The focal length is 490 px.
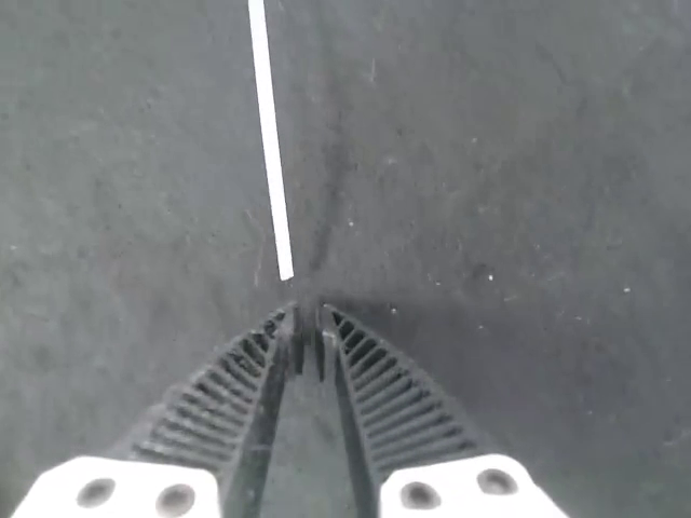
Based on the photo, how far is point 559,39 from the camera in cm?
12.1

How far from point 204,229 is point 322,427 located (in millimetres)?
60

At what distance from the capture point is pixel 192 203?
0.420ft

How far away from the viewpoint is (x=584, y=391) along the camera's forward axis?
0.400 ft

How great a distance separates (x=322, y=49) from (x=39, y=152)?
80 mm

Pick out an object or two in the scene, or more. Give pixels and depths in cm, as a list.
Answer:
- white dip tube [271,141]: 12.6 cm

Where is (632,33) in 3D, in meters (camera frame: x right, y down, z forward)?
(0.071, -0.054, 0.119)

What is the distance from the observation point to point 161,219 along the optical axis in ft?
0.422

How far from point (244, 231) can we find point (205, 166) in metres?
0.020

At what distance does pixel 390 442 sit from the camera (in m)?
0.085

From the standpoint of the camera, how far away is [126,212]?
0.424ft

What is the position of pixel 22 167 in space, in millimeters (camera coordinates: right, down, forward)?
(-85, -23, 131)

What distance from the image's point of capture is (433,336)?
4.88 inches

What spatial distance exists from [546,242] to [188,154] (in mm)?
94

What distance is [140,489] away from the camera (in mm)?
72
